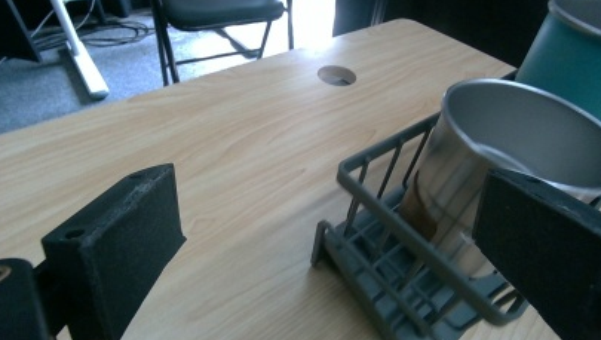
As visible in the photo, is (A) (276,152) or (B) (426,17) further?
(B) (426,17)

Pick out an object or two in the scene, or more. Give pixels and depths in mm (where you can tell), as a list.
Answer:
- teal cup [569,54]: 168 mm
- steel cup [502,150]

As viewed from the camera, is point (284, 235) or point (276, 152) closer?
point (284, 235)

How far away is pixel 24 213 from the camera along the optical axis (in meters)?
0.24

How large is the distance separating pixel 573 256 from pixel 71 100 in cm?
160.2

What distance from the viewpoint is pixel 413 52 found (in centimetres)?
47.8

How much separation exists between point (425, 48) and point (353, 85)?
0.17 m

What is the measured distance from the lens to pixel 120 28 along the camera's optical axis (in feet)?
5.67

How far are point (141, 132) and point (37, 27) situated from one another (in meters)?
1.71

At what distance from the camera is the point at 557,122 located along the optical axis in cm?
16.6

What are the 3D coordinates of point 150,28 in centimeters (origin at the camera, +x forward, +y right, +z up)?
(174.1, -81.9, 77.1)

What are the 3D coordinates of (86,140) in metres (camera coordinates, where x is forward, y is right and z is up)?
(0.297, -0.200, 0.028)

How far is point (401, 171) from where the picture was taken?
30.2cm

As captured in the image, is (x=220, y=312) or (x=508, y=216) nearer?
(x=508, y=216)

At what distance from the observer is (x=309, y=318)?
20.4 centimetres

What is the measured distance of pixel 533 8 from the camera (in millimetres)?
1072

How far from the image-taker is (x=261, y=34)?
1749 mm

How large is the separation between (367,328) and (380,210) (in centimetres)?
10.5
